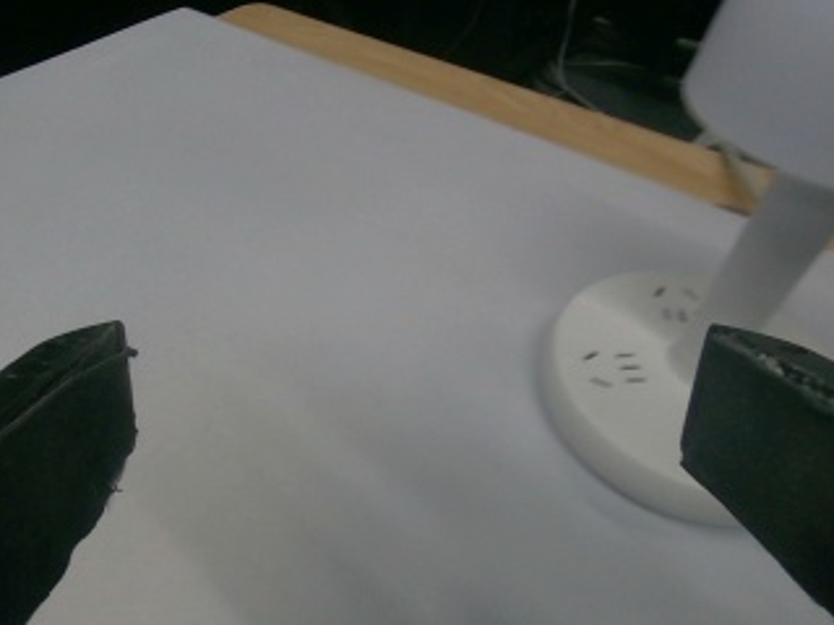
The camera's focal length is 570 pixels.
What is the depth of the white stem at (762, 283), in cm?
18.5
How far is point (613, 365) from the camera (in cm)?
23.5
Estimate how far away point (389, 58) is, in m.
0.522
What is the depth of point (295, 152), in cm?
40.2
